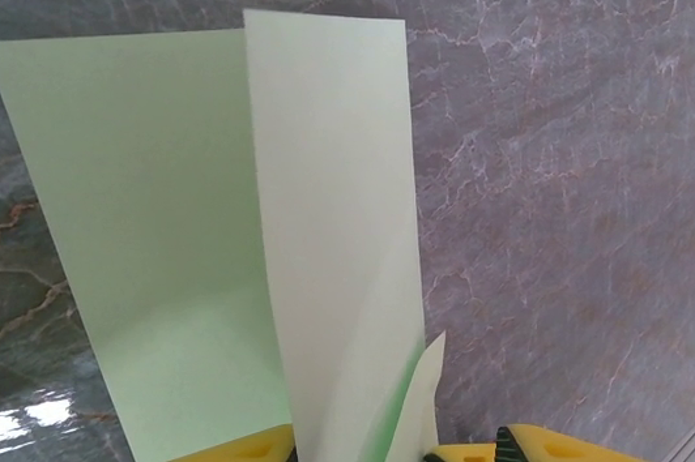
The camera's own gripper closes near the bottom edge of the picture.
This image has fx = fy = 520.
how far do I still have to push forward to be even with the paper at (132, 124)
3.0 cm
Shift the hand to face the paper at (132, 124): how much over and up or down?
left by 5.3 cm and up by 5.2 cm
